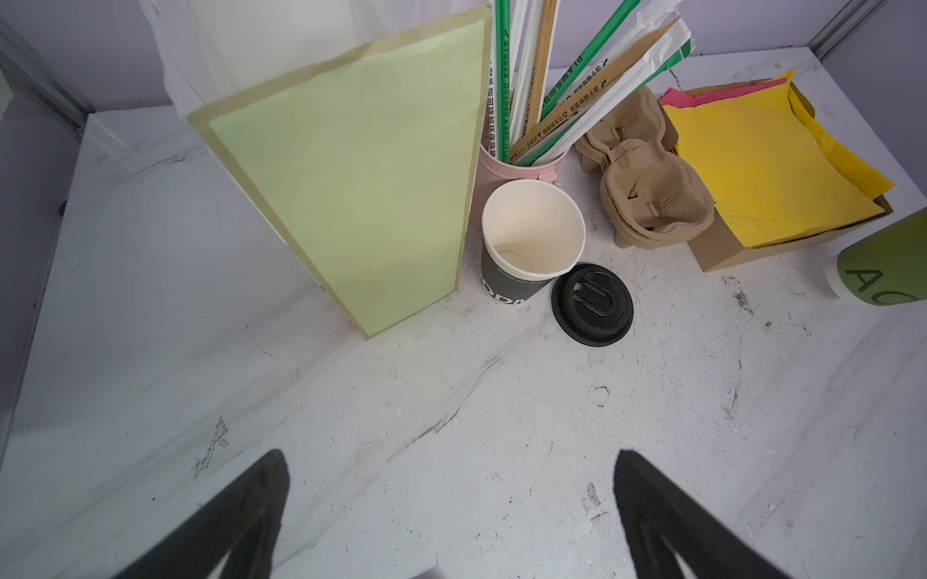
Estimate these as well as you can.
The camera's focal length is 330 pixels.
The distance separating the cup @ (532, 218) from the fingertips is 26 cm.
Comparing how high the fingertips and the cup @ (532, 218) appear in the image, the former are lower.
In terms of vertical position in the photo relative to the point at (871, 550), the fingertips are further up.
